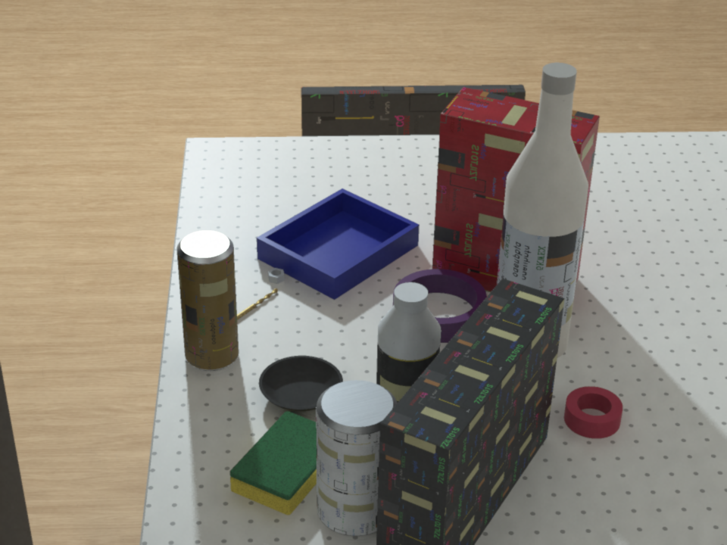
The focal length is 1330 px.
The spot at (x=151, y=301) is at a depth of 2.80 m.
Relative to the camera, the can at (x=350, y=455) sits at a depth of 1.06 m.
The offset in depth of the spot at (x=302, y=367) relative to the spot at (x=465, y=404) is 0.27 m.
The bowl at (x=297, y=381) appears at a camera distance of 1.28 m.
